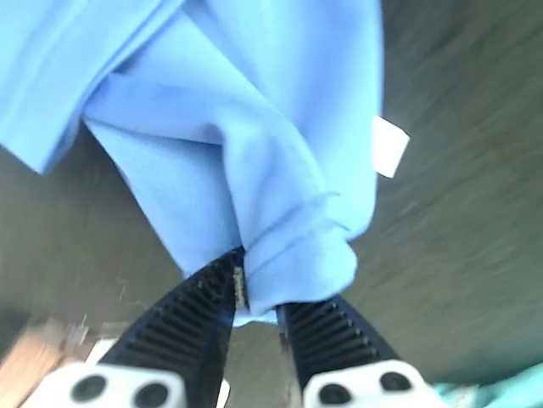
Operator: Would you say the blue shirt at (238, 127) or the spot at (362, 330) is farther from the camera?
Robot: the blue shirt at (238, 127)
Operator: Estimate the distance from the camera to the white tag at (389, 147). [millimetres]
Robot: 159 mm
Operator: From where this photo was taken, how far away is the spot at (98, 233) in millimetres?
Robot: 216 mm
Operator: When you look at this photo, can you tell me which of the two, the spot at (464, 116) or the spot at (526, 303), is positioned farther away from the camera that took it?
Robot: the spot at (526, 303)
Operator: Could you estimate how far the spot at (59, 195) is from the camera in millimetres?
Robot: 201 mm
Operator: How far away from the viewer does the spot at (423, 218) sit in millimetres?
Robot: 178 mm
Operator: What distance is there between the white tag at (389, 147) and the blue shirt at (238, 127) in millimetres?
Robot: 69 mm
Operator: Please compute the straight-line distance between the spot at (516, 357) and the spot at (526, 303). [millimetres]
Robot: 50 mm
